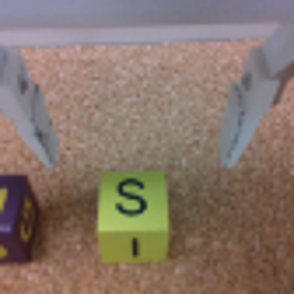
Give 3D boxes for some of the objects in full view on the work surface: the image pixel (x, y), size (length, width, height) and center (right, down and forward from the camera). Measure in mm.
- yellow-green letter cube: [131, 204], [35, 34, 35], [-7, 38, 194] mm

